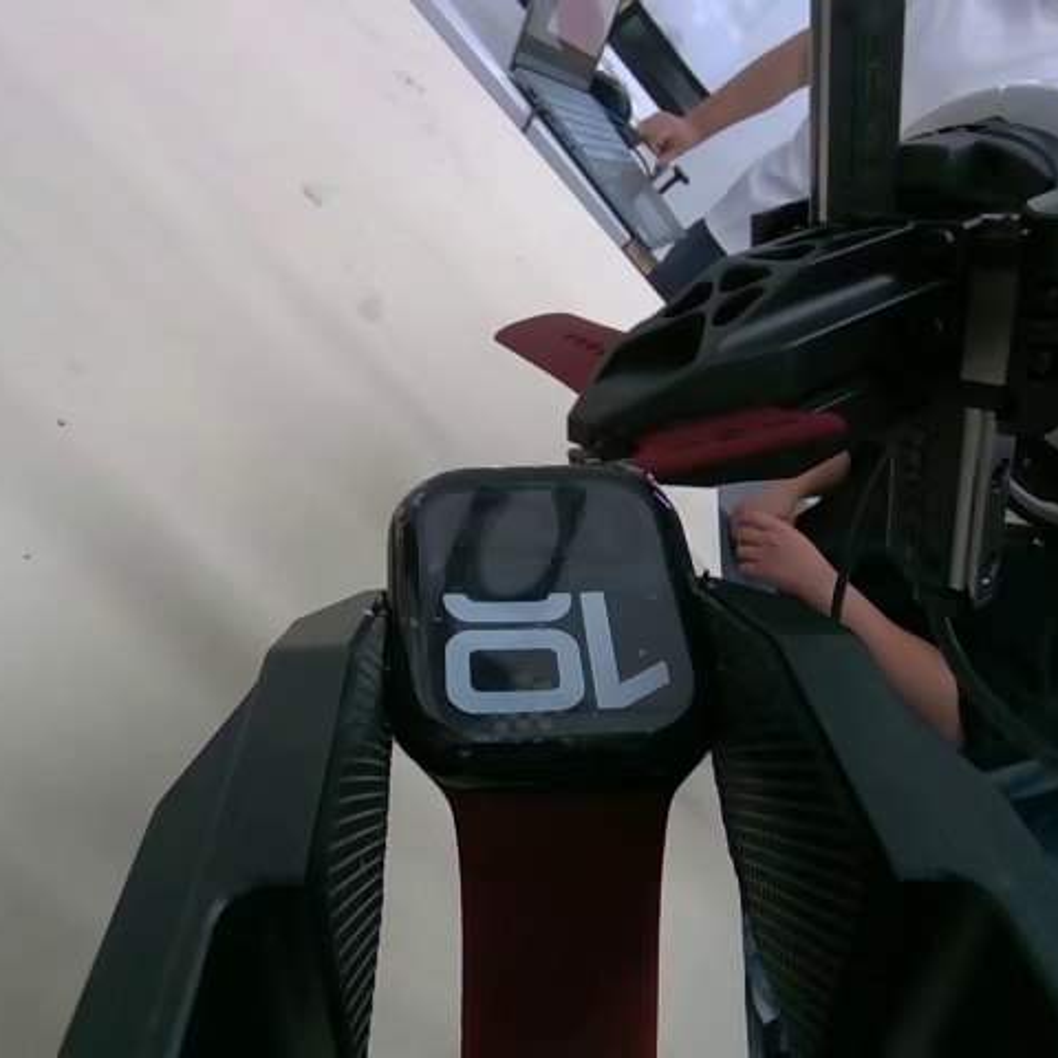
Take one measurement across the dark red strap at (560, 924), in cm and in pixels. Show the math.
Physical size ≈ 2.0 cm
Endpoints: (463, 924), (657, 924)
Size in the image = 657 - 463 = 194 px
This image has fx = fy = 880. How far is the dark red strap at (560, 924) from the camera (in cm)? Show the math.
Distance from the camera = focal length · physical size / size in the image = 880 · 2.0 / 194 = 9.1 cm
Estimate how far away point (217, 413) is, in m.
0.237
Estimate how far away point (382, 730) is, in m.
0.087
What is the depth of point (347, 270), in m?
0.333
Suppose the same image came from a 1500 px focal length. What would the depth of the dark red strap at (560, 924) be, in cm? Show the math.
Distance from the camera = focal length · physical size / size in the image = 1500 · 2.0 / 194 = 15.5 cm
